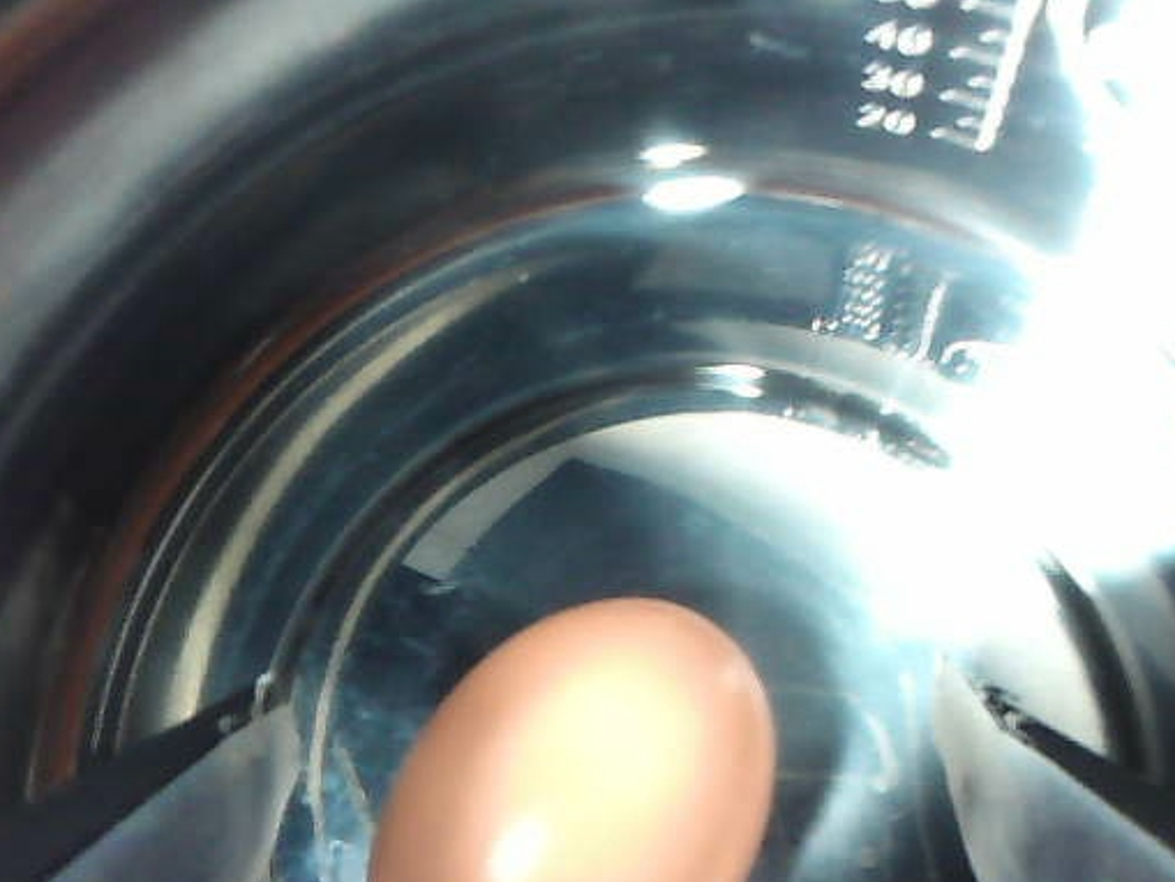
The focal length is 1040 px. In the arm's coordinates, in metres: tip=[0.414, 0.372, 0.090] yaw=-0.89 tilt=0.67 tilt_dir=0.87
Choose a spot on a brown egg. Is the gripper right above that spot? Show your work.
Brown egg: pixel (573, 818)
Spot straight below the gripper: (620, 705)
Offset right in the image ≈ -0.002 m
Offset up in the image ≈ -0.014 m
Image right, in the arm's axes = (cos(yaw), sin(yaw)) = (cos(-0.89), sin(-0.89)) = (0.629, -0.777)
Image up, in the arm's axes = (-sin(yaw), cos(yaw)) = (0.777, 0.629)
Move = offset right × image right + offset up × image up = -0.002 × (0.629, -0.777) + (-0.014) × (0.777, 0.629) = (-0.012, -0.007) m
New position = tip + move = (0.414, 0.372) + (-0.012, -0.007) = (0.402, 0.365) m
Distance to move = √((-0.012)² + (-0.007)²) = 0.014 m
Lined up (within 0.02 m)? 0.014 < 0.02, so yes
